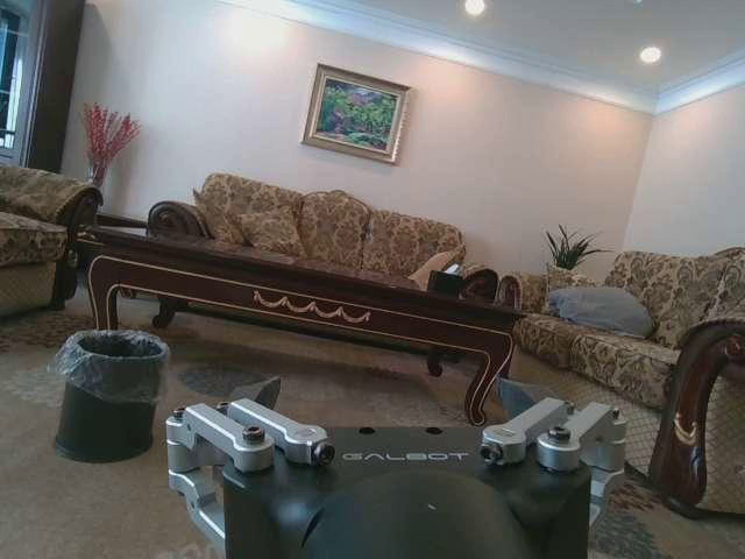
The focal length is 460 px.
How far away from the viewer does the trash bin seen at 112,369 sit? Approx. 106.1 cm
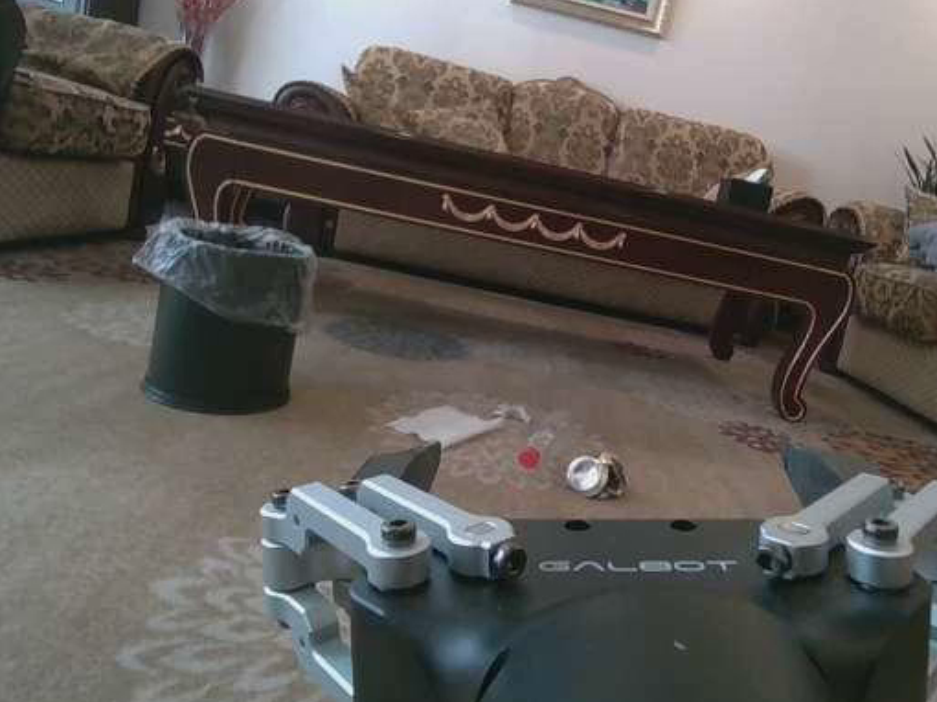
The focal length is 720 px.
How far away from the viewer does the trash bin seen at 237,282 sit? Approx. 108.2 cm
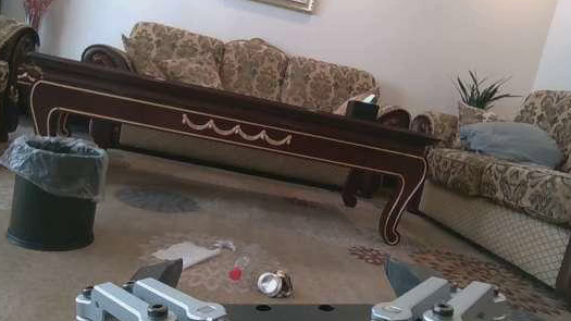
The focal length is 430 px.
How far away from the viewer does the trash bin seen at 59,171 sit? Approx. 107.9 cm
